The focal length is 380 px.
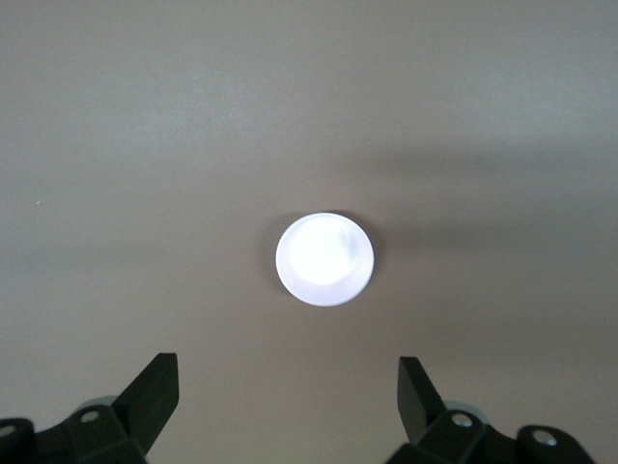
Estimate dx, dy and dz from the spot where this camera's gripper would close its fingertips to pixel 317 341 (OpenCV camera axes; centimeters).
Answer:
(1.8, 8.7, 36.6)

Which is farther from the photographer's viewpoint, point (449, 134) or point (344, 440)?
point (344, 440)

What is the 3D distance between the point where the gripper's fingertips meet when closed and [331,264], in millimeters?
329

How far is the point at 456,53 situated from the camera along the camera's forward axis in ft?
1.430

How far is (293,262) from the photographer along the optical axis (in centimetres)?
48.8

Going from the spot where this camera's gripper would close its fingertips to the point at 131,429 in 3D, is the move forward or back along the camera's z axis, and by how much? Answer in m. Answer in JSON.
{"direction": "back", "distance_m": 0.049}

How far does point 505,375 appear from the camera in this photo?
534 millimetres

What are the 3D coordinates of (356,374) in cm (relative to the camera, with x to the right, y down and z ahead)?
(6.5, 20.0, 54.1)

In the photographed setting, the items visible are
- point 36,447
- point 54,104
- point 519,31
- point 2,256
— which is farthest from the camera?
point 2,256

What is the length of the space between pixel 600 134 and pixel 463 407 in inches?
16.08

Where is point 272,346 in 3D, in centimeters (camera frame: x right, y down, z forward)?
(-5.6, 15.7, 53.4)

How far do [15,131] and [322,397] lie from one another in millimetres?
544

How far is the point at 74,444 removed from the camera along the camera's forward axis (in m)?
0.096

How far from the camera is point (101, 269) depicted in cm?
51.2

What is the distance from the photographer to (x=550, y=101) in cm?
44.6

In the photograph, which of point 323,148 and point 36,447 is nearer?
point 36,447

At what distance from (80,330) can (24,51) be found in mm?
368

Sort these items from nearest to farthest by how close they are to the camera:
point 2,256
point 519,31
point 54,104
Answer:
1. point 519,31
2. point 54,104
3. point 2,256

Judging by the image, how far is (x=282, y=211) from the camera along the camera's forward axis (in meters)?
0.487

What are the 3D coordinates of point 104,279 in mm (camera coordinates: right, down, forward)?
(-287, 60, 516)

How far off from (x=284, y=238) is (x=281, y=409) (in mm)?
269

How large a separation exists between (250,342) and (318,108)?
0.330m

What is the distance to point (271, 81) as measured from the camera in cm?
44.9

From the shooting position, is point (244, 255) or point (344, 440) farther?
point (344, 440)

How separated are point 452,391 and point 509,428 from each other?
108 mm

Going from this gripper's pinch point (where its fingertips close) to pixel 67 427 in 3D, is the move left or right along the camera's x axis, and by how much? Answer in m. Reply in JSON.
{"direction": "left", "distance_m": 0.057}

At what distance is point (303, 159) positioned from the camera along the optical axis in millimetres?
471
